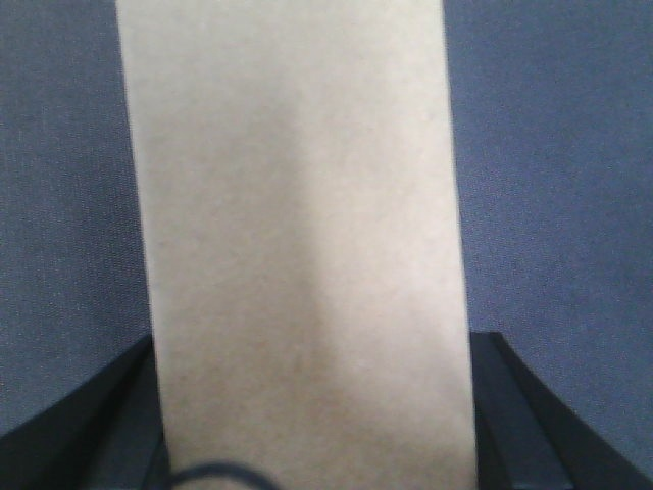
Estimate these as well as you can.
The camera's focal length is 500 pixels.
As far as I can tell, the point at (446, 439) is 3.1 in from the camera.
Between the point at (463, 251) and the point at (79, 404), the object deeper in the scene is the point at (463, 251).
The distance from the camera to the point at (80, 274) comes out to 12.2 in.
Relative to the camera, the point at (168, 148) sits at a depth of 3.1 in.
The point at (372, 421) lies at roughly 3.1 in from the camera.
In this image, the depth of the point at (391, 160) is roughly 3.2 in.
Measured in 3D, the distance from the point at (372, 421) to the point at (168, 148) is 2.1 in.
